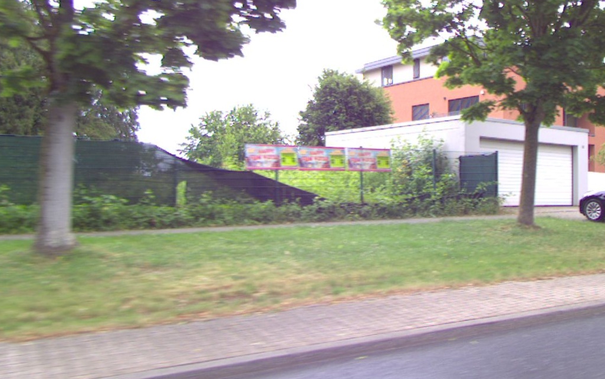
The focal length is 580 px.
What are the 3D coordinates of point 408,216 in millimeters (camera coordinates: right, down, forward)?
(2487, 601, 13517)

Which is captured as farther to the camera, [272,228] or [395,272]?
[272,228]

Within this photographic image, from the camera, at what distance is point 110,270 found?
7342 millimetres

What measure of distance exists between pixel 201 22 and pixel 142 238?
3.74 metres

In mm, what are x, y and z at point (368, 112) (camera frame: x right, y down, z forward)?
(3158, -3492, 27187)

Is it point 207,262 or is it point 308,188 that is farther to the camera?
point 308,188

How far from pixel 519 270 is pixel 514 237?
3030 millimetres

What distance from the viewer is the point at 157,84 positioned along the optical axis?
257 inches

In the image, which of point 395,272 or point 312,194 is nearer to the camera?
point 395,272

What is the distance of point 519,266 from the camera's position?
8.07 m

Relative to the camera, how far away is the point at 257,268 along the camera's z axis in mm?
7678

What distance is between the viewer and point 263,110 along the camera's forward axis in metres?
59.8

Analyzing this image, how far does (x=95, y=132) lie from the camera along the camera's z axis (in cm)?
1247

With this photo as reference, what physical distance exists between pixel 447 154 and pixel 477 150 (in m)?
1.78

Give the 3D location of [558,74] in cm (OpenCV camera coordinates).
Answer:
(455, -197, 1004)

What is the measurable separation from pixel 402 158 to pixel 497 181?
376cm

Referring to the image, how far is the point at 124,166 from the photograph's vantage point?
12874 mm

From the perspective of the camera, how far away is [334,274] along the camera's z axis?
24.5 ft

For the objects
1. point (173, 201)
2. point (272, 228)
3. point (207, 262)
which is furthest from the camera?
point (173, 201)

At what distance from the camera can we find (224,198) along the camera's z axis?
14.0 meters

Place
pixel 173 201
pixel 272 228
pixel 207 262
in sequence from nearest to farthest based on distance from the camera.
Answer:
pixel 207 262 → pixel 272 228 → pixel 173 201

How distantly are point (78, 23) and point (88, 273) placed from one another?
9.25 ft

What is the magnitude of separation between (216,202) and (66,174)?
18.4ft
